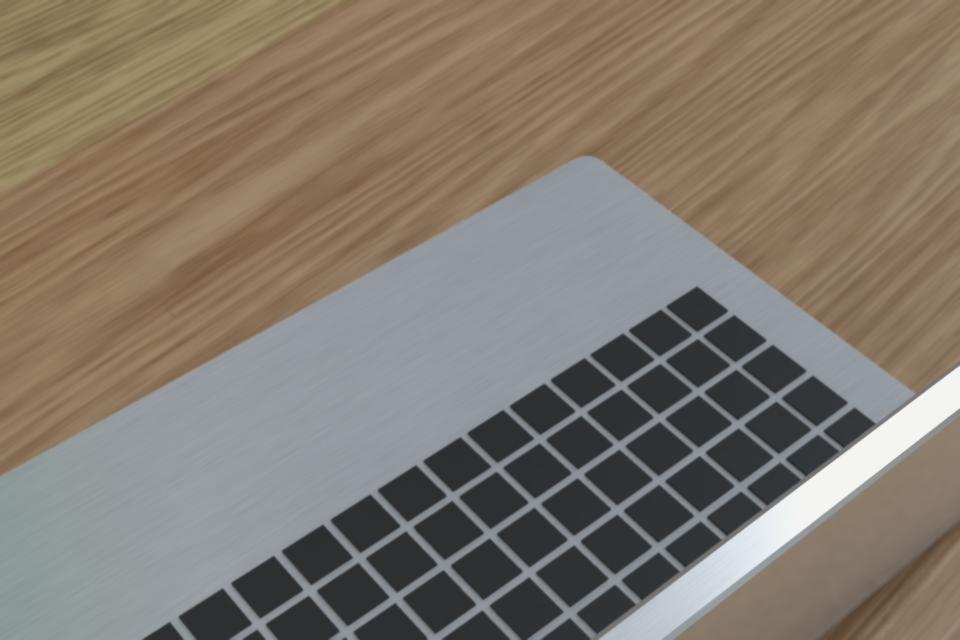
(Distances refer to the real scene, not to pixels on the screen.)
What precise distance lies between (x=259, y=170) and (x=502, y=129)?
0.105 m

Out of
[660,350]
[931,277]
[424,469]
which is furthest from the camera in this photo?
[931,277]

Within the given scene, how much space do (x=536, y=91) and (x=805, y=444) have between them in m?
0.225

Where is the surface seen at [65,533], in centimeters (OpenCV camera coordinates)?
(-13.2, 6.8, 47.2)

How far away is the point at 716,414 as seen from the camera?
50.9 cm

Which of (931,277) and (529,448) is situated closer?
(529,448)

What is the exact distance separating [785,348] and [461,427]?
12.2cm

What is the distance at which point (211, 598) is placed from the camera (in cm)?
45.5

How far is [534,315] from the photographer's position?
1.777 ft

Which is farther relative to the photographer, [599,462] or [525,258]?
[525,258]

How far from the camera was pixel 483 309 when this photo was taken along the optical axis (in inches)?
21.39

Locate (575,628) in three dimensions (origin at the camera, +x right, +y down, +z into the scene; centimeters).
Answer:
(2.9, 9.4, 45.0)

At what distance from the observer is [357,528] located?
47.4cm

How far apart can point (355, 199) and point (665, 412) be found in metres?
0.167

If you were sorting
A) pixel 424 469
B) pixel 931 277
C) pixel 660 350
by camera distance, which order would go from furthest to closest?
1. pixel 931 277
2. pixel 660 350
3. pixel 424 469

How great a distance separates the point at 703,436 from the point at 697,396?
0.018 meters

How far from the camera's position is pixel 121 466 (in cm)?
49.1

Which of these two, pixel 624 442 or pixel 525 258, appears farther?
pixel 525 258

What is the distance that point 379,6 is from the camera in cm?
69.5

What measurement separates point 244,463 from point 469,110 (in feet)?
0.712

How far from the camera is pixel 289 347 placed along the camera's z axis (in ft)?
1.735

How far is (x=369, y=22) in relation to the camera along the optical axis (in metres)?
0.686

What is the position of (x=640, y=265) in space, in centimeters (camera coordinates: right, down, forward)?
(6.1, -2.1, 56.0)
